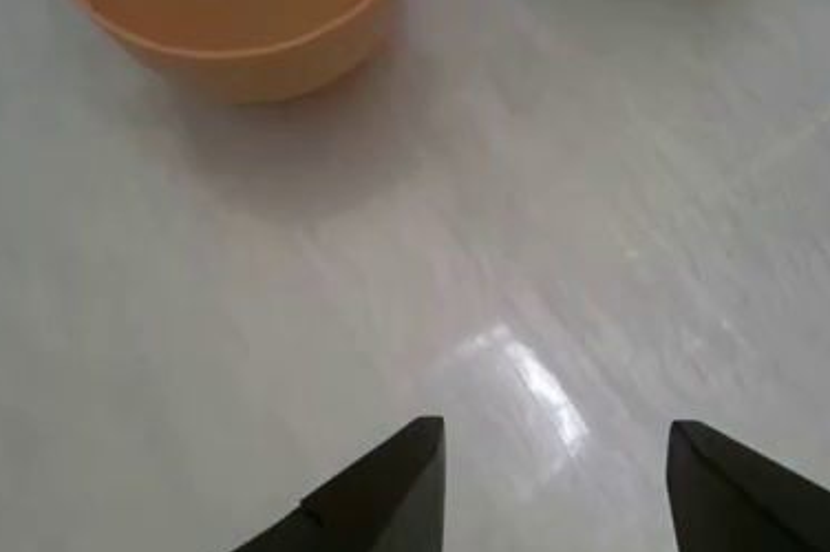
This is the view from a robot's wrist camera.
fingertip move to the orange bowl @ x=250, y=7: left by 12 cm, up by 8 cm, forward by 27 cm
